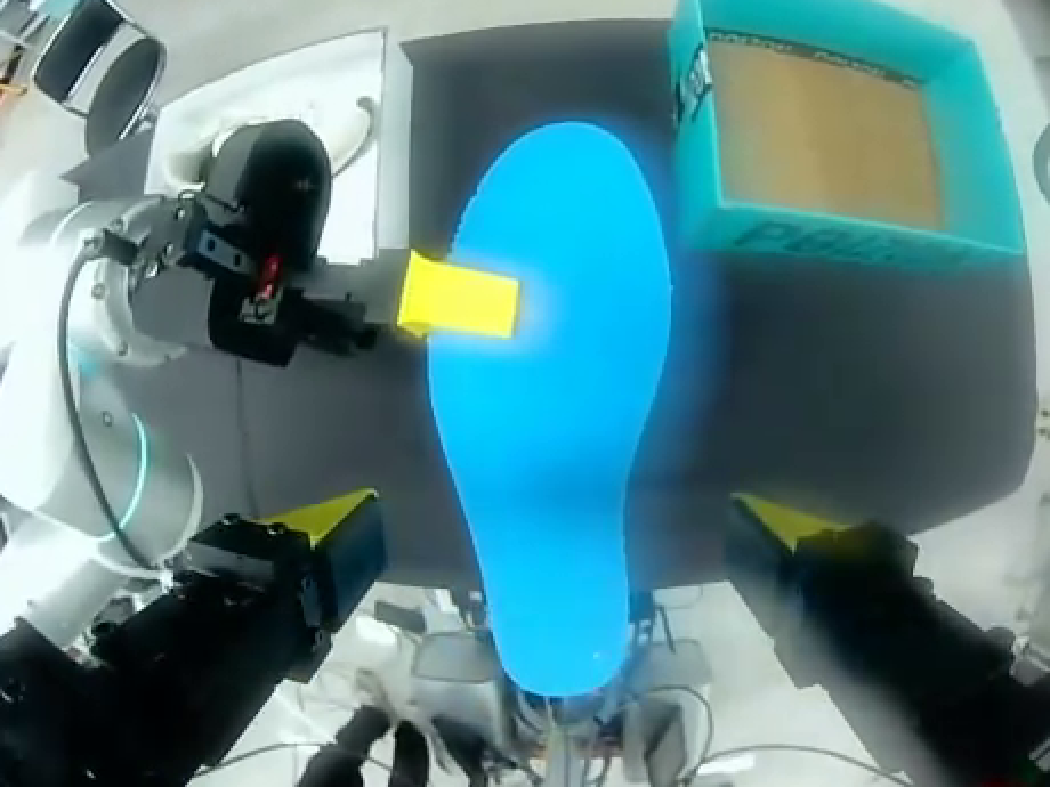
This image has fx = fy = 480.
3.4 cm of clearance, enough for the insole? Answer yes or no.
no
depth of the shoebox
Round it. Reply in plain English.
Roughly 51 cm.
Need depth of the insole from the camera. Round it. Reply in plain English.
I'd say 17 cm.
